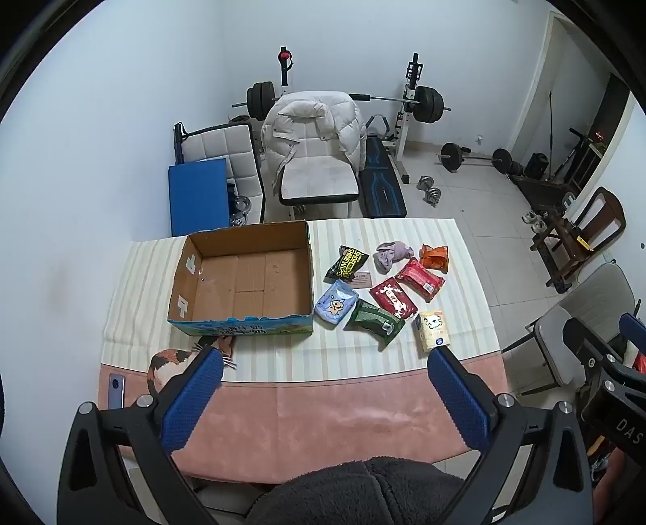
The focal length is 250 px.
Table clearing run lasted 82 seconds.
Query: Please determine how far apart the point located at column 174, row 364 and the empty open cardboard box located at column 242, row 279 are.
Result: About 0.293 metres.
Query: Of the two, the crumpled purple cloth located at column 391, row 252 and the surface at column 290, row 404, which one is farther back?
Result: I'd go with the crumpled purple cloth located at column 391, row 252.
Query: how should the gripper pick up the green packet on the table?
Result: Grip it lightly by an edge so the soft packaging doesn't get crushed or torn.
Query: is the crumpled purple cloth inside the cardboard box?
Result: No, it's lying on the table outside the box.
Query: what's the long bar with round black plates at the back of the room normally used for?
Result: It's a barbell, used for weightlifting and strength training.
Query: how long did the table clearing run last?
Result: It lasted 82 seconds.
